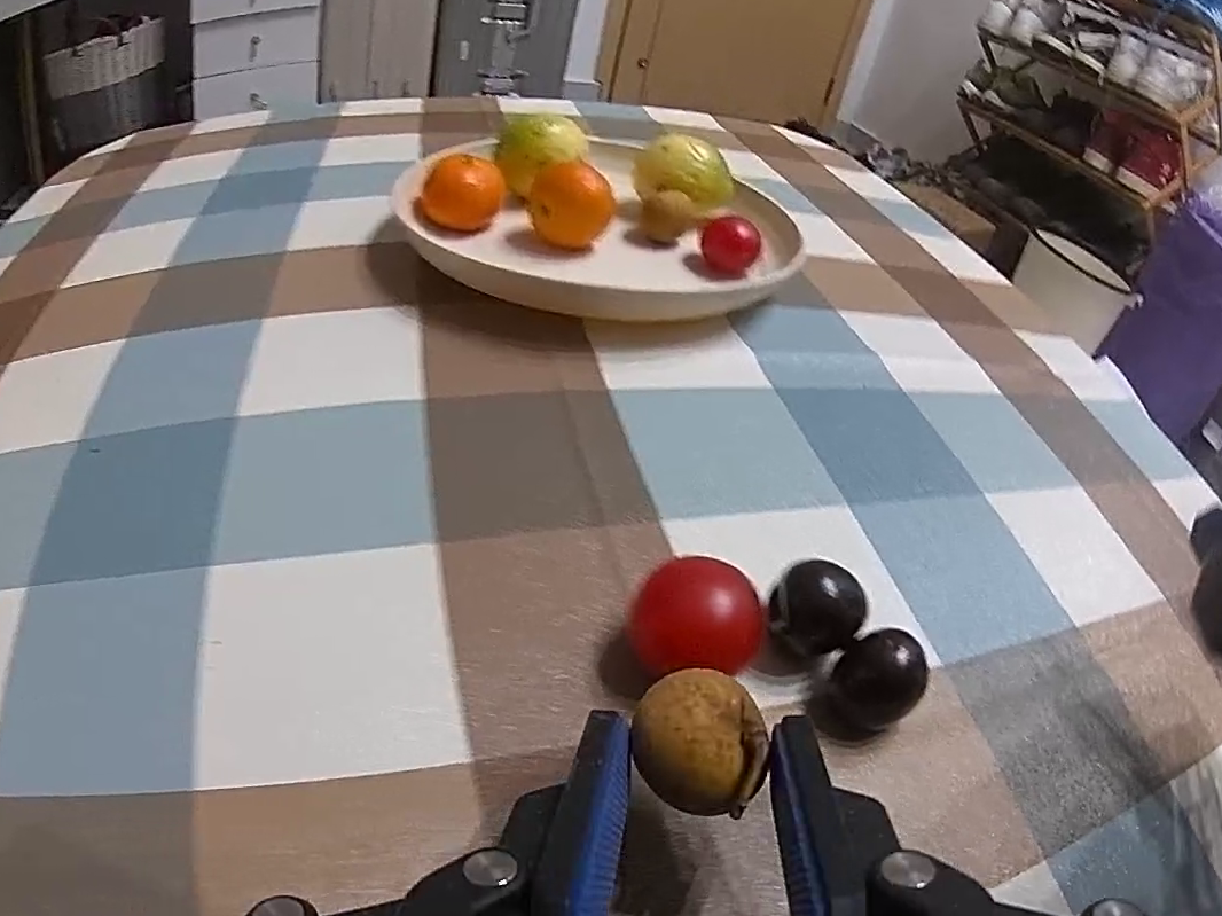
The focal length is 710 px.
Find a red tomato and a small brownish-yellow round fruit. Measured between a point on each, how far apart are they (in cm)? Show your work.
Red tomato: pixel (696, 612), depth: about 17.3 cm
Small brownish-yellow round fruit: pixel (696, 731), depth: about 11.9 cm
Difference in the image plane: about 1.6 cm
Depth difference = 17.3 - 11.9 = 5.4 cm
Total distance = sqrt(difference in the image plane^2 + depth difference^2) = sqrt(1.6^2 + 5.4^2) = 5.6 cm
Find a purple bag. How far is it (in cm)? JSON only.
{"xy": [1219, 271], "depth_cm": 111.6}
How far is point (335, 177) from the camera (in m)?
0.372
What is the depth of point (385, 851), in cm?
13.9
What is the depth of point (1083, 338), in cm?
136.2
